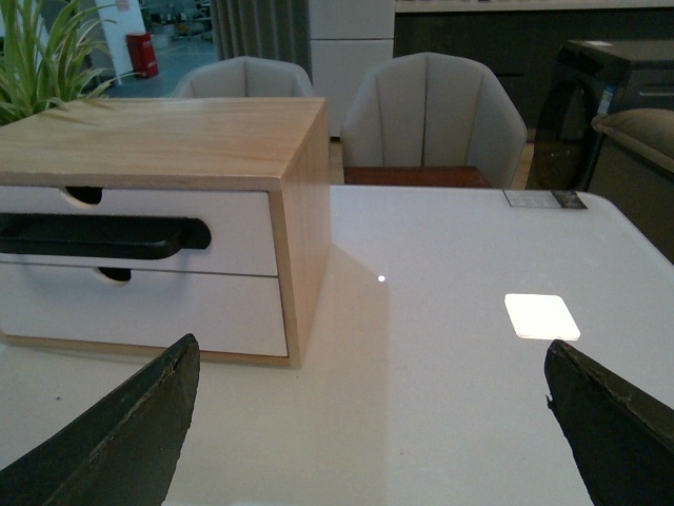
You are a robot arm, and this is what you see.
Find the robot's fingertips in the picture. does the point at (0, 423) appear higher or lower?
lower
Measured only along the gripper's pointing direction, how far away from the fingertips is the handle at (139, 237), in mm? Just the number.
224
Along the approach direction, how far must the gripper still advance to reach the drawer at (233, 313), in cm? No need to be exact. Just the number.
24
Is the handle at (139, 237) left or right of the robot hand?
left
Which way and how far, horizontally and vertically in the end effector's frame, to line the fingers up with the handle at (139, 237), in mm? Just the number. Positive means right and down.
(-168, 85)
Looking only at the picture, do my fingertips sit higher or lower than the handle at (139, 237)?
lower
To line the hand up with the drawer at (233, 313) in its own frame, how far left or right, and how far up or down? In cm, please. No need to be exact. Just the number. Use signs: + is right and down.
(-11, 18)
